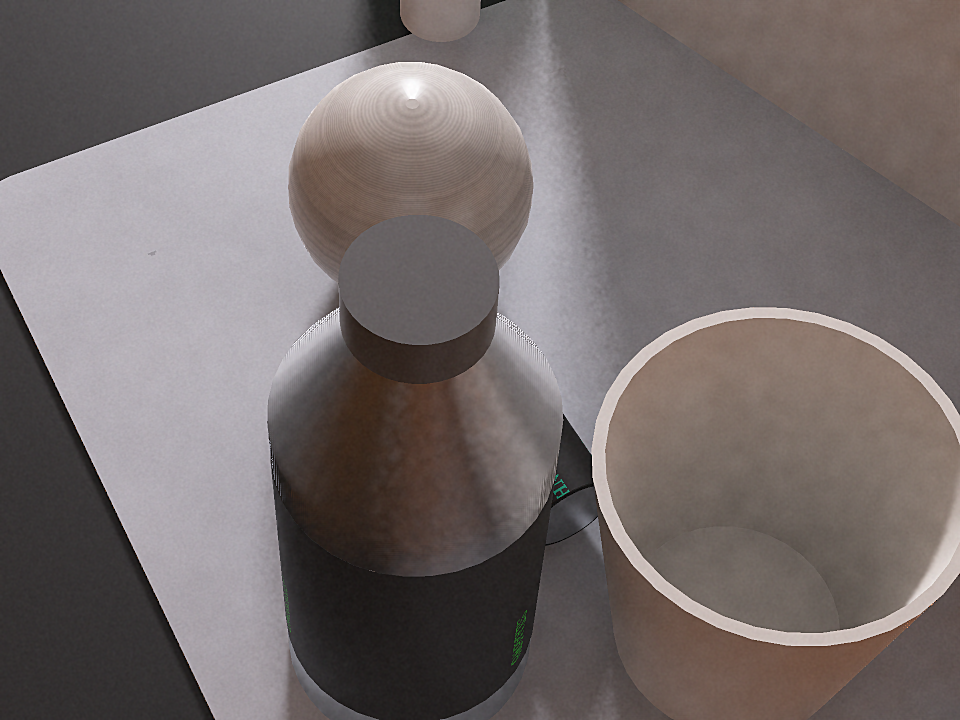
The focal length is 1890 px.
**the depth at the ball at (408, 160)?
A: 0.87 m
B: 0.48 m**
B

**Tell me the distance from the viewpoint to the bottle at (413, 482).
A: 0.78 m
B: 0.37 m**
B

**Need depth of the cup at (771, 510) from the camera.
A: 0.49 m
B: 0.30 m**
A

**Could you estimate how much farther pixel (901, 466) is from the camera than pixel (340, 449)?
A: 0.08 m
B: 0.04 m
C: 0.15 m**
A

